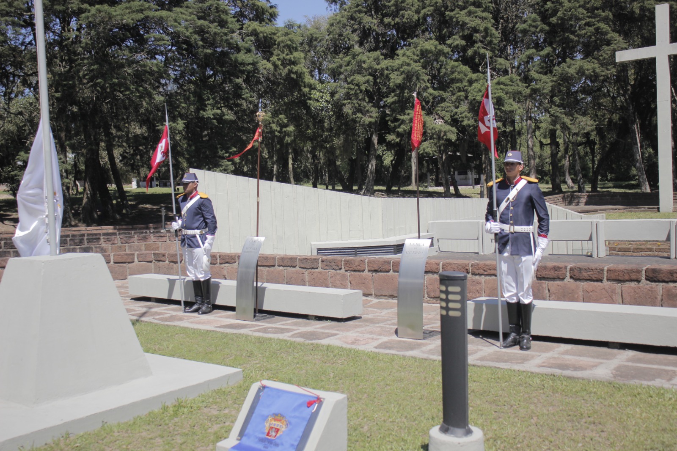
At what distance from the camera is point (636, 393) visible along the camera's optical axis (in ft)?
14.2

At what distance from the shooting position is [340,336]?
22.2ft

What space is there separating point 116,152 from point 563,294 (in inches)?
1433

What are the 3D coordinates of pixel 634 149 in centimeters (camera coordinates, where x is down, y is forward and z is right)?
(-419, 3194, 1623)

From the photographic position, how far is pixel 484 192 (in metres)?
30.5

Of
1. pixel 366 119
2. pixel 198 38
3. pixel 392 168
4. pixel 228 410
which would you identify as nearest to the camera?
pixel 228 410

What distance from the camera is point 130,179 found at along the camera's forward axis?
237 feet

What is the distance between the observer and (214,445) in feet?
12.1

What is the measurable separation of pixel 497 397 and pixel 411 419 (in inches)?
30.6

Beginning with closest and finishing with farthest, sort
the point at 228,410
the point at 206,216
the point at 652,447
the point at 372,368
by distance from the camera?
the point at 652,447
the point at 228,410
the point at 372,368
the point at 206,216

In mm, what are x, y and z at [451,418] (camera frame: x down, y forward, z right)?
(1093, 3303, 642)

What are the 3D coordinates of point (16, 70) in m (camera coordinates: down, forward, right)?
(-6.16, 23.19, -12.83)

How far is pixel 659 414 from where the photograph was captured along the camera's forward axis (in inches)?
154

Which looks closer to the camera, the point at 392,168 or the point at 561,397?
the point at 561,397

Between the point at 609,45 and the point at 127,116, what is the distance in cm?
2367

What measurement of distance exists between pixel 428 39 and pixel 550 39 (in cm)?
703

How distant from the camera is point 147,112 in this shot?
2361 cm

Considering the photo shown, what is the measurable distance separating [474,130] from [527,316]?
2689 centimetres

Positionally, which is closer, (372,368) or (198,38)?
(372,368)

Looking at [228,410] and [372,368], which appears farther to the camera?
[372,368]

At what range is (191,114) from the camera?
25.5m

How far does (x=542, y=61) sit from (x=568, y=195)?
27.8 ft

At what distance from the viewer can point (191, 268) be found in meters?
8.66
